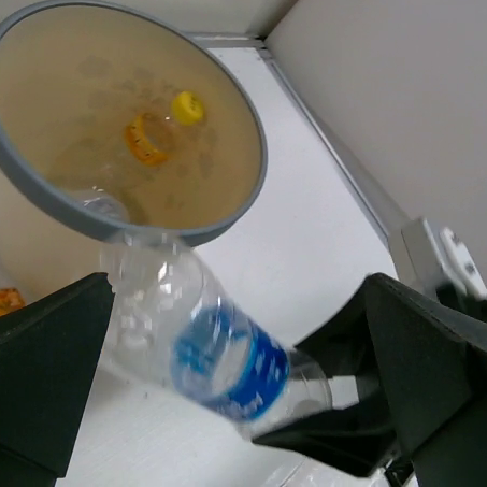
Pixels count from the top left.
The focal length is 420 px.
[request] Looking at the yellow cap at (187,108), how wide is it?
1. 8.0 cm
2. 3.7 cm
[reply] 2.
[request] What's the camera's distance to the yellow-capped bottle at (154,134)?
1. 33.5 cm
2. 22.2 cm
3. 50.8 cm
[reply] 3.
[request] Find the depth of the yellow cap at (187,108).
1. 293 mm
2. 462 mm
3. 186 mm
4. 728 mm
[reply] 2.
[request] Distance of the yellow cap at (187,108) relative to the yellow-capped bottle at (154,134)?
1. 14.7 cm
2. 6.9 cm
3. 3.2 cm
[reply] 2.
